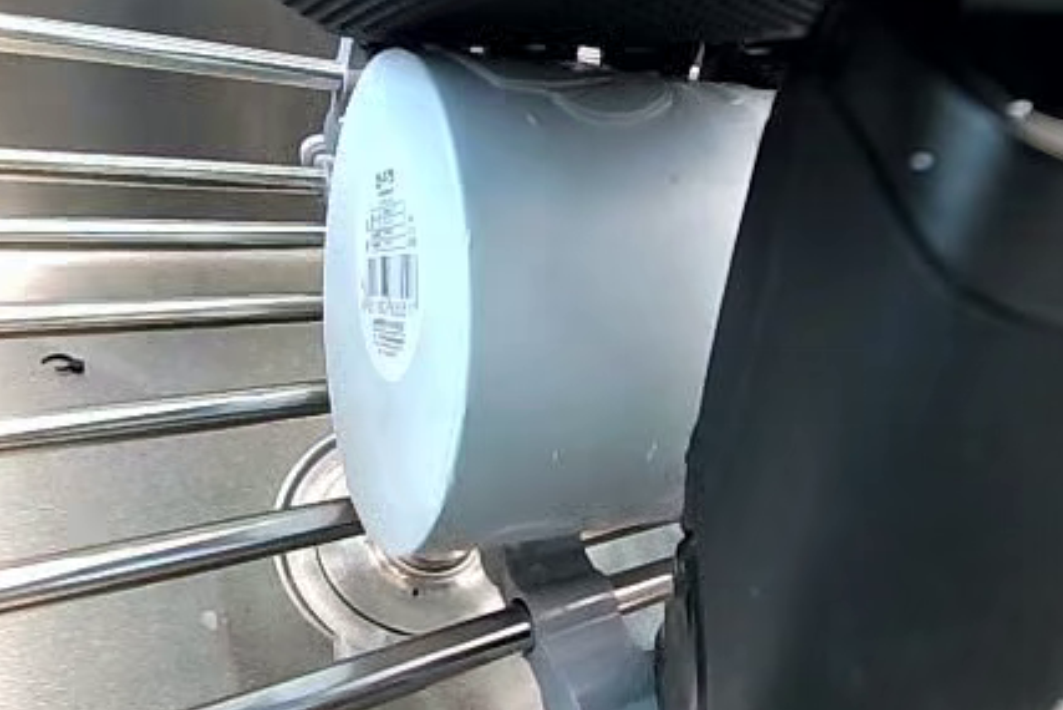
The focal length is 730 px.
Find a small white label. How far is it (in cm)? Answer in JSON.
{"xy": [387, 260], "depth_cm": 8.3}
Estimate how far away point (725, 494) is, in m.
0.064
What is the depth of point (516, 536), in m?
0.082
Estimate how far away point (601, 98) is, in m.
0.080
